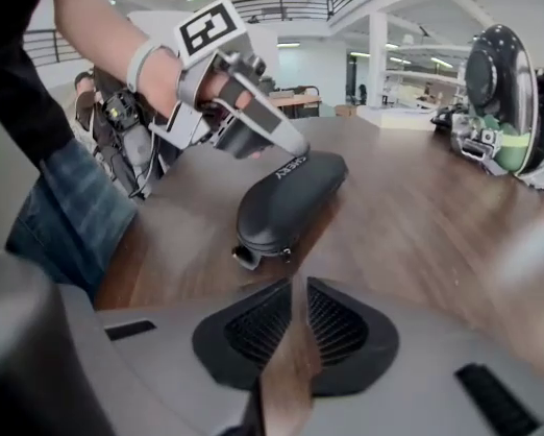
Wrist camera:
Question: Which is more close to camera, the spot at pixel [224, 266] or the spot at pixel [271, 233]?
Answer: the spot at pixel [271, 233]

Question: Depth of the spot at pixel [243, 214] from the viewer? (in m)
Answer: around 0.141m

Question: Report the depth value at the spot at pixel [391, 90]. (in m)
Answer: around 1.893m

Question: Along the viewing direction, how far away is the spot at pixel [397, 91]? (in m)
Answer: around 1.769m

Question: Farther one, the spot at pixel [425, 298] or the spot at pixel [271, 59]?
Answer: the spot at pixel [271, 59]

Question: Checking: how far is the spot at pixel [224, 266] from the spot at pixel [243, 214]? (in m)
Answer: around 0.062m

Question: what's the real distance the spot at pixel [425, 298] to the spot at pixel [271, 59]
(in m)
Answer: around 4.074m

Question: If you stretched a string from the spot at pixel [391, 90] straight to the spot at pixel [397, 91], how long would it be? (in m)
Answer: around 0.177m

